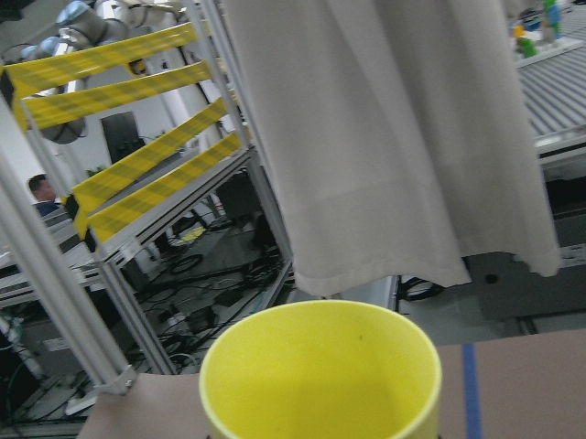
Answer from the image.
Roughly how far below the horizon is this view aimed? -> 21 deg
